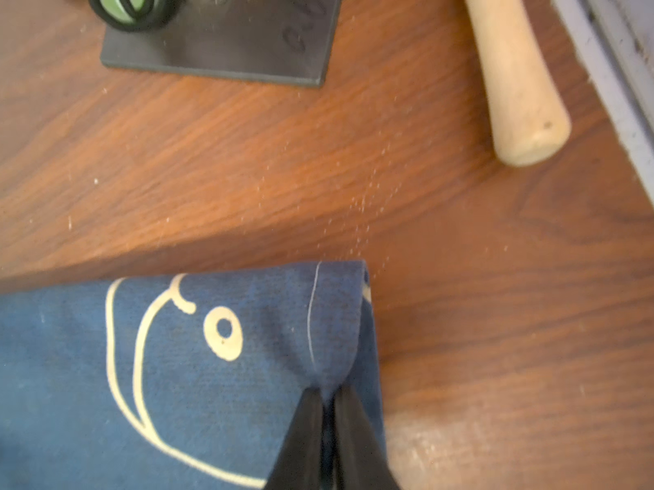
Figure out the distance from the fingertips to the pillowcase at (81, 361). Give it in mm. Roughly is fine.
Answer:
127
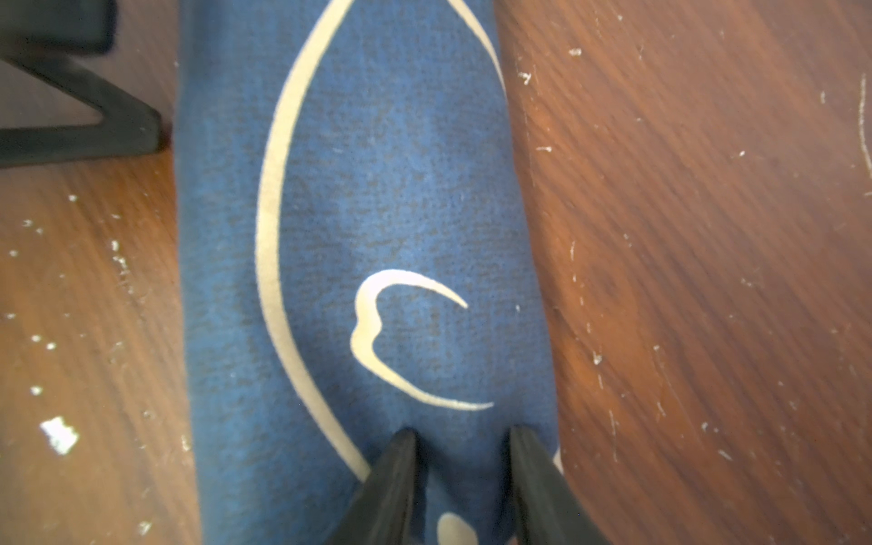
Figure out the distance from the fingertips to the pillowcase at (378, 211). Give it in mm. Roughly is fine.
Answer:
72
